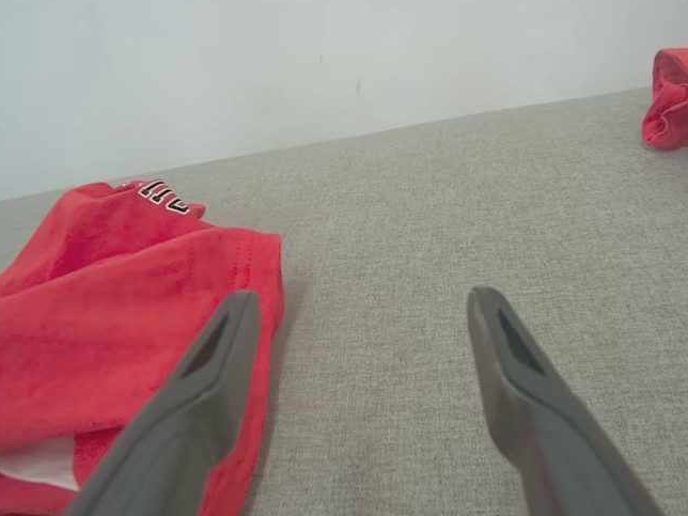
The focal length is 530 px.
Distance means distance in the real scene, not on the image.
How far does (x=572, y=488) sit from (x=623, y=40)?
0.58 meters

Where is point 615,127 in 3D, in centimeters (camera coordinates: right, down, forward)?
(17.7, -8.5, 33.1)

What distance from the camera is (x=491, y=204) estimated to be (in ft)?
0.93

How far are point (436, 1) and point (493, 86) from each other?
4.07 inches

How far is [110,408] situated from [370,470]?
8.9 cm

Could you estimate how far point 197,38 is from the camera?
59.2 cm

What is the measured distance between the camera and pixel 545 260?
0.23 metres

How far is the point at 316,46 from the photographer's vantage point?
0.58m

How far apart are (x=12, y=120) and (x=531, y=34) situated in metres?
0.62

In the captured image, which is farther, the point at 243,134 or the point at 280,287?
the point at 243,134

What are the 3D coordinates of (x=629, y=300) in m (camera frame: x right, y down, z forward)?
(0.116, 0.017, 0.203)

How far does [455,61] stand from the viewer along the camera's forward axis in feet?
1.83

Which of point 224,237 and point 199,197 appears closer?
point 224,237

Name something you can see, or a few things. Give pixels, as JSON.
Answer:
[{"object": "lettering", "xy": [165, 194]}]

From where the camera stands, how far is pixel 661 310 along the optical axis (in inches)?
7.67

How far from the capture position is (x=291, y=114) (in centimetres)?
61.9

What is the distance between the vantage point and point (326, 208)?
1.070ft

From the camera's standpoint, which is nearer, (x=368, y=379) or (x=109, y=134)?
(x=368, y=379)
